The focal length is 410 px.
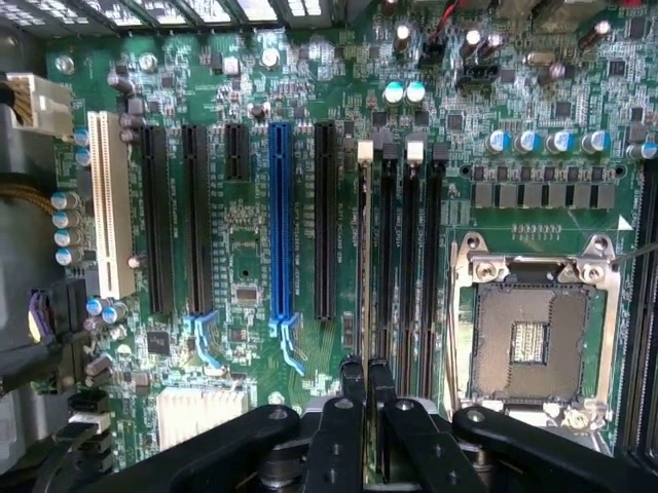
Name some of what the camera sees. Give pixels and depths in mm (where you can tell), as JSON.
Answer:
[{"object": "motherboard", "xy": [248, 267], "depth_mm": 197}, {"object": "ram", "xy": [365, 258]}]

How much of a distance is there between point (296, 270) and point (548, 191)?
0.388 feet

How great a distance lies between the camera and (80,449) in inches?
8.31

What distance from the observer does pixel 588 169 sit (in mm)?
177

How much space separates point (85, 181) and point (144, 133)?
42 millimetres

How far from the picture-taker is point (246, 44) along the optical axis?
7.23 inches

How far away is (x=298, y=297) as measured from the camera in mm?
197

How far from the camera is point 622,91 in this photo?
17.2 cm

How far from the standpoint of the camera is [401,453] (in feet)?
0.30

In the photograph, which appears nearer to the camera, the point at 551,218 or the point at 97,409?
the point at 551,218

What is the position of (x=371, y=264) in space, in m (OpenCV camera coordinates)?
(0.020, 0.006, 0.190)

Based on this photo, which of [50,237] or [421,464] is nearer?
[421,464]

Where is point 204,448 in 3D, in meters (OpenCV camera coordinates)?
(-0.026, 0.042, 0.085)

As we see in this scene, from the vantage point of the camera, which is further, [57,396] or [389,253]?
[57,396]

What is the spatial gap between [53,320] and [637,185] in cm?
26.8

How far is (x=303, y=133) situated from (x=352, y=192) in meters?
0.04

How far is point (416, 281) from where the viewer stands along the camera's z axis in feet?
0.62

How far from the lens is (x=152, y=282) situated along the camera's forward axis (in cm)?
19.4
